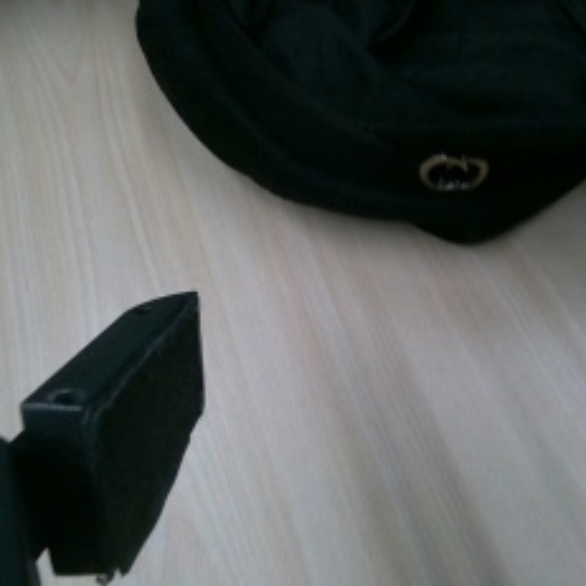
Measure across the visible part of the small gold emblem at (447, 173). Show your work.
True size ≈ 2.5 cm
Edges: (419, 173), (488, 173)
Apparent size = 488 - 419 = 69 px
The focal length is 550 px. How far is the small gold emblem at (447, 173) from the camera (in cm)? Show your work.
Distance from the camera = focal length × true size / apparent size = 550 × 2.5 / 69 = 19.9 cm
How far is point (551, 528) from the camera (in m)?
0.180
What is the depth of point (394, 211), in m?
0.211
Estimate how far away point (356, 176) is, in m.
0.203
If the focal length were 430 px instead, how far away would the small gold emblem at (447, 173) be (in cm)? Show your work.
Distance from the camera = focal length × true size / apparent size = 430 × 2.5 / 69 = 15.6 cm
